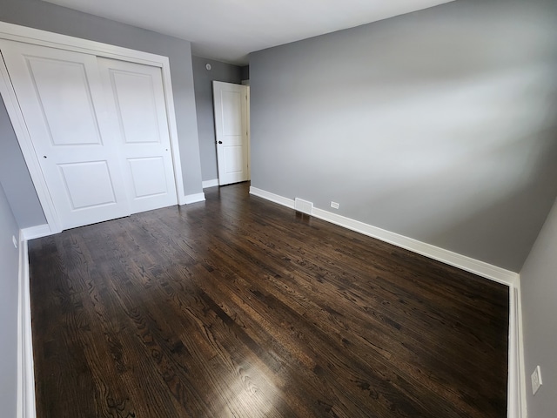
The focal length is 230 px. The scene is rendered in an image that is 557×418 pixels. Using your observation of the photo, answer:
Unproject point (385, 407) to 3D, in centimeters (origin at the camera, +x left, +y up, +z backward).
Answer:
(-58, -107, -121)

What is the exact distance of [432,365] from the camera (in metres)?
1.44

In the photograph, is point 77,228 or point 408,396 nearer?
point 408,396

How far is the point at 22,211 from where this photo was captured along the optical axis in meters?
2.63

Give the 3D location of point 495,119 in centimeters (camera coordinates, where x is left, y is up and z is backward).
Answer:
(-194, 80, -202)

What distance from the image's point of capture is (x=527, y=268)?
192cm

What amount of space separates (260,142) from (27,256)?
3.46m

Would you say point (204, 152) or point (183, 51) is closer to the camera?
point (183, 51)

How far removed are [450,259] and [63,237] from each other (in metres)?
4.60

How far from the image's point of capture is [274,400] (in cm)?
123

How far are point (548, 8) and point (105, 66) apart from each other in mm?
4426

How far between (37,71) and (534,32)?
472cm

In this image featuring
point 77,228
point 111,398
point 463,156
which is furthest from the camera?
point 77,228

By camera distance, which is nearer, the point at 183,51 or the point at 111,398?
the point at 111,398

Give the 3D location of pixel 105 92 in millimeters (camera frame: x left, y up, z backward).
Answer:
(2253, 1515, -2939)

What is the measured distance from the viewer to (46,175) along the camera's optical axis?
272 centimetres

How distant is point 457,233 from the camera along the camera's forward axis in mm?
2400

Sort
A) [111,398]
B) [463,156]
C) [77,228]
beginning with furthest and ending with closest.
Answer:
[77,228]
[463,156]
[111,398]

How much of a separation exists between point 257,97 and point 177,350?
3.94 meters

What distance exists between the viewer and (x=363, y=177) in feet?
9.86

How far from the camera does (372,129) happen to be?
2781mm

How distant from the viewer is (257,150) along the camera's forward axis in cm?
438

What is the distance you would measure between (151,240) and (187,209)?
3.59ft
